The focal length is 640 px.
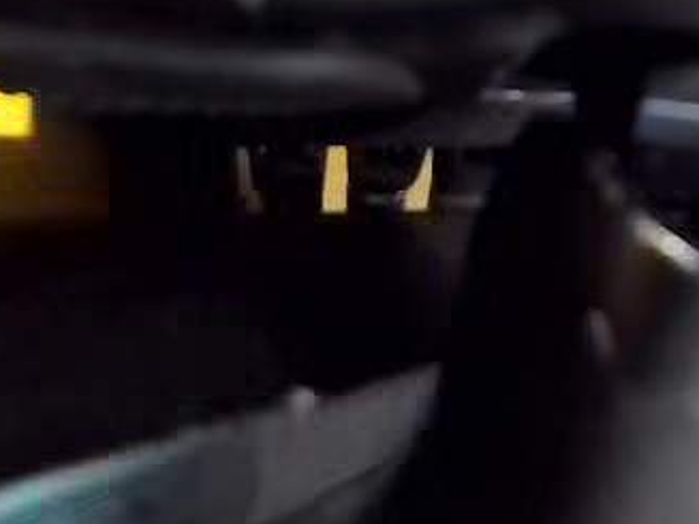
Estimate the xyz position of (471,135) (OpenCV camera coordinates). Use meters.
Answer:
(0.013, -0.014, 0.070)

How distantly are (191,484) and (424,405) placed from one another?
1.02 inches

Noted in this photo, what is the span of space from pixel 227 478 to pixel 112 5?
40 mm

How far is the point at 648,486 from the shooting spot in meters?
0.05

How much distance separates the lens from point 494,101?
62 millimetres

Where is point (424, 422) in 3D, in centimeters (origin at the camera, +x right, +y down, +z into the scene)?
(0.8, 1.7, 6.9)

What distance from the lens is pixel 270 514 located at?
63 mm

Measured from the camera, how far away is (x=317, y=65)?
5.3cm

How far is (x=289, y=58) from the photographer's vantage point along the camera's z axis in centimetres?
5.2

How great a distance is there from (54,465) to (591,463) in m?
0.04

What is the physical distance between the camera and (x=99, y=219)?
0.07m

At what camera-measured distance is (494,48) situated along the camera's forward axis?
0.05 meters

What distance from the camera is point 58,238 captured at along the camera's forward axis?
0.07 m

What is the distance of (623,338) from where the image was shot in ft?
0.15

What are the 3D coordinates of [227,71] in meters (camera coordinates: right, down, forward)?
(-0.010, -0.016, 0.054)

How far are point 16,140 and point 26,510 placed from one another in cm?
5.8
